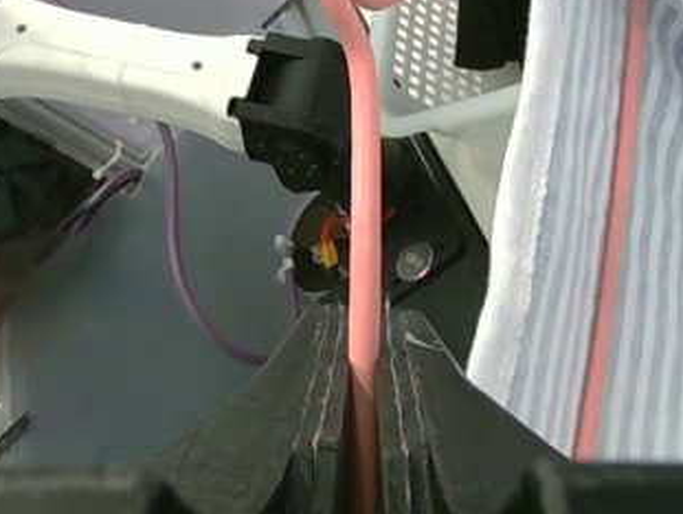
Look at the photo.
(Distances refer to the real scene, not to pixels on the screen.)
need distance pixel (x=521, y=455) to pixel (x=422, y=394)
1.9 centimetres.
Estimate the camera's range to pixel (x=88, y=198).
89.4 centimetres.
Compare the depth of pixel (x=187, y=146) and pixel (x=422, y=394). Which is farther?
Pixel (x=187, y=146).
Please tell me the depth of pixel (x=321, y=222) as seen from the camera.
67.3 centimetres.
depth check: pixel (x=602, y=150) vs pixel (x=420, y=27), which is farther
Pixel (x=420, y=27).
